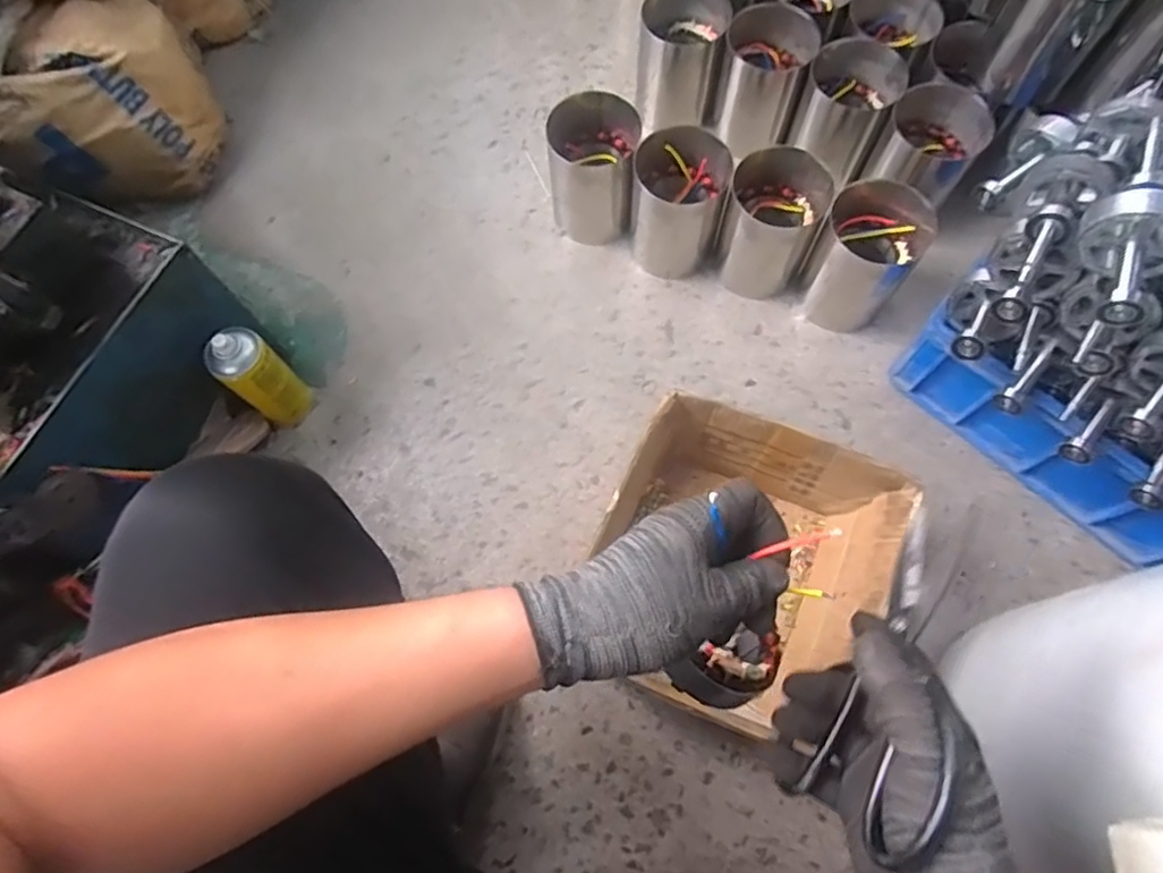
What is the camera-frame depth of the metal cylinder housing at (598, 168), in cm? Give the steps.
Edge pixels: (592, 90), (592, 245)
Actual span across the line of sight ≈ 21.2 cm
Apparent span = 245 − 90 = 155 px
Focal length ≈ 690 px
Distance = focal length × actual span / apparent span = 690 × 21.2 / 155 = 94.4 cm
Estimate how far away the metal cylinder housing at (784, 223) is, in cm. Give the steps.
Edge pixels: (797, 147), (746, 298)
Actual span across the line of sight ≈ 21.0 cm
Apparent span = √((797 − 746)² + (298 − 147)²) = 159 px
Distance = focal length × actual span / apparent span = 690 × 21.0 / 159 = 91.1 cm
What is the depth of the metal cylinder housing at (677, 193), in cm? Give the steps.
Edge pixels: (685, 126), (680, 278)
Actual span across the line of sight ≈ 20.4 cm
Apparent span = √((685 − 680)² + (278 − 126)²) = 152 px
Distance = focal length × actual span / apparent span = 690 × 20.4 / 152 = 92.6 cm
